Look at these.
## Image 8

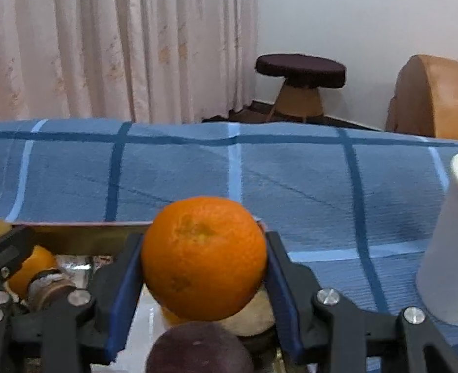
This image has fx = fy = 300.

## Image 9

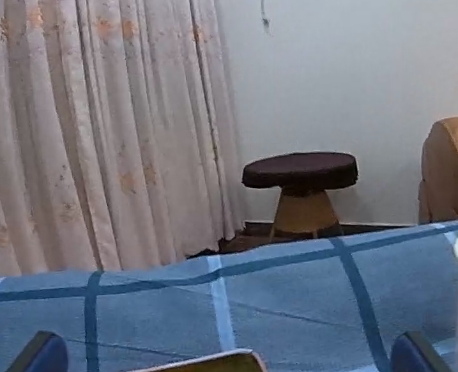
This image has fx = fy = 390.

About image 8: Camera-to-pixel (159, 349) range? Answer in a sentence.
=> Along the camera's viewing axis, pixel (159, 349) is 0.1 metres out.
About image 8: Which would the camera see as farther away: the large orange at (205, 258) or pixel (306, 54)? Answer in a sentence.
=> Comparing pixel (306, 54) and the large orange at (205, 258), the more distant object is pixel (306, 54).
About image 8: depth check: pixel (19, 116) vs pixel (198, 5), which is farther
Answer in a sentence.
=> Of pixel (19, 116) and pixel (198, 5), the more remote from the camera is pixel (198, 5).
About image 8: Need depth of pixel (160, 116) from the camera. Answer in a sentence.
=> From where the picture was taken, pixel (160, 116) is about 1.6 metres away.
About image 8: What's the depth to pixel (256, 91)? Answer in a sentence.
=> Looking through the camera, pixel (256, 91) is about 2.5 metres away.
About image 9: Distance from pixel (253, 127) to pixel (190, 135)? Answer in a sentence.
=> A string stretched from pixel (190, 135) to pixel (253, 127) would measure 0.6 metres.
